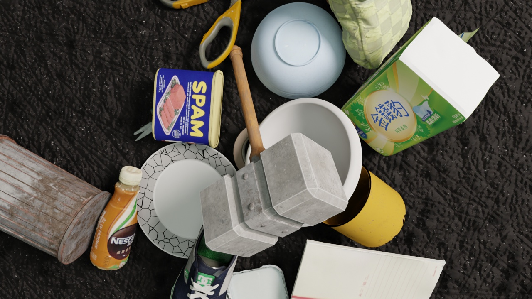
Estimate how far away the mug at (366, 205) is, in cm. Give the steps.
Edges: (389, 185), (351, 239)
True span ~ 9.6 cm
Span in pixels = sqrt((389 - 351)**2 + (239 - 185)**2) = 66 px
Focal length ~ 380 px
Depth = focal length * true span / span in pixels = 380 * 9.6 / 66 = 55.3 cm
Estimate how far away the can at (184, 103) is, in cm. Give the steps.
Edges: (188, 70), (188, 142)
True span ~ 11.0 cm
Span in pixels = 142 - 70 = 72 px
Depth = focal length * true span / span in pixels = 380 * 11.0 / 72 = 58.1 cm
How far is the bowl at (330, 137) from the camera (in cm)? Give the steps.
Edges: (262, 121), (358, 182)
True span ~ 15.9 cm
Span in pixels = sqrt((358 - 262)**2 + (182 - 121)**2) = 114 px
Depth = focal length * true span / span in pixels = 380 * 15.9 / 114 = 53.0 cm
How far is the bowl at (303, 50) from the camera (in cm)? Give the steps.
Edges: (296, 2), (296, 99)
True span ~ 14.5 cm
Span in pixels = 99 - 2 = 97 px
Depth = focal length * true span / span in pixels = 380 * 14.5 / 97 = 56.8 cm
